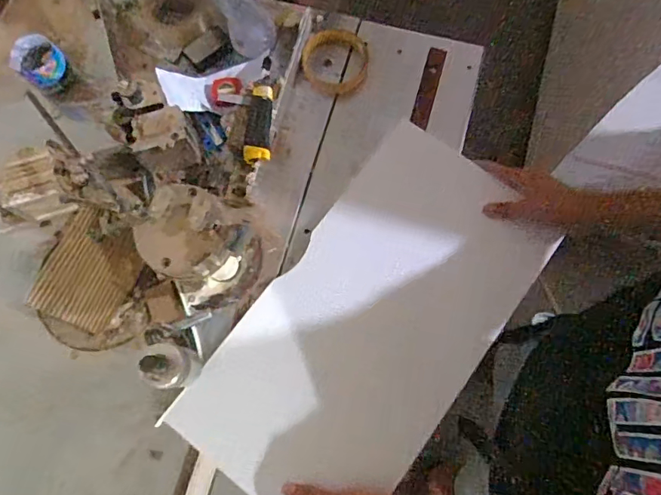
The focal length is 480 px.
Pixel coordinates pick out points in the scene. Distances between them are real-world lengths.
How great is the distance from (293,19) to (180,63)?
0.687 feet

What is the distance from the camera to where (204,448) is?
0.629 meters

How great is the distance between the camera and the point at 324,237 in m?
0.683

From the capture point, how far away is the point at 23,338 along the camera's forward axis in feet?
2.545

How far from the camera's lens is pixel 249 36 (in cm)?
78.6

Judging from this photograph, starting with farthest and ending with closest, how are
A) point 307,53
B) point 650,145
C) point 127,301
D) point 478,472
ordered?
point 650,145 > point 307,53 > point 127,301 > point 478,472

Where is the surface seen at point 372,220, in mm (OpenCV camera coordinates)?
(61, -39, 702)

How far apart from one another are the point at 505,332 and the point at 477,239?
0.453 ft

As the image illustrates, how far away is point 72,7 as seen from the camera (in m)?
0.878

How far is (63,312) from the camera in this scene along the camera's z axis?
701mm

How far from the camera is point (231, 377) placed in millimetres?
648

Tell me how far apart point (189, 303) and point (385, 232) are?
30.2 centimetres

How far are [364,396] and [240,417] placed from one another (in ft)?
0.562

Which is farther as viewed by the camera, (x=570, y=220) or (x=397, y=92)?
(x=397, y=92)

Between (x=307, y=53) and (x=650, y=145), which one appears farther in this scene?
(x=650, y=145)

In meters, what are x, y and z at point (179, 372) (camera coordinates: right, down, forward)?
(-0.185, 0.153, 0.592)

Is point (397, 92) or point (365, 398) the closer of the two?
point (365, 398)

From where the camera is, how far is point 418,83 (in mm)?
817

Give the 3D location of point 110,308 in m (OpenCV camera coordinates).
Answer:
(-0.328, 0.090, 0.721)

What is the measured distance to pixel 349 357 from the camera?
0.688 metres

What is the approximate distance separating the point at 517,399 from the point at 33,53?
35.45 inches

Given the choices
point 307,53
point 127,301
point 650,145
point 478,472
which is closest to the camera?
point 478,472

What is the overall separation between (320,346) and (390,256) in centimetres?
16.4
